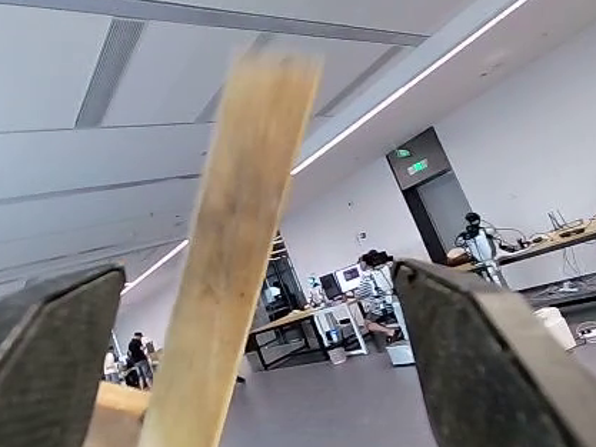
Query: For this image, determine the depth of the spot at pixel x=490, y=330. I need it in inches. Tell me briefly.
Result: Around 2.6 inches.
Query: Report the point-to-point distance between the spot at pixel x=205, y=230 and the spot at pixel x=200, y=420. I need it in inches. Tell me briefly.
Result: Around 1.8 inches, point to point.
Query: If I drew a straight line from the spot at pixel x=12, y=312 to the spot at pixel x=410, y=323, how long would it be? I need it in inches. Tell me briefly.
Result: 2.9 inches or so.
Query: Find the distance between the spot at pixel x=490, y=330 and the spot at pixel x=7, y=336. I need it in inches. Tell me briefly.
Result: Best guess: 2.8 inches.
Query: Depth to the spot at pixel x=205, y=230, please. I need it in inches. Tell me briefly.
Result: Approximately 4.1 inches.
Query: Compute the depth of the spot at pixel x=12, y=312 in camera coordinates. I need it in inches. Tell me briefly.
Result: The depth is 2.6 inches.
